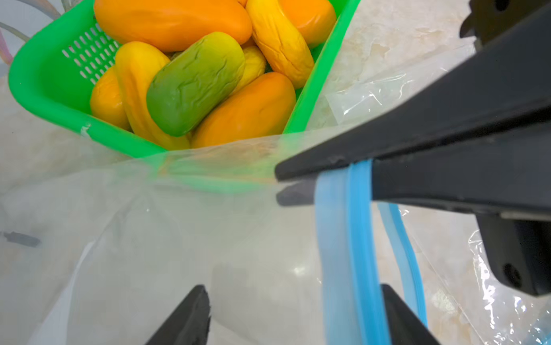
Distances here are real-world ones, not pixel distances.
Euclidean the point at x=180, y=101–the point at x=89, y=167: 16 centimetres
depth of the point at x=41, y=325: 24 centimetres
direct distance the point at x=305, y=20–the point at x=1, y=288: 39 centimetres
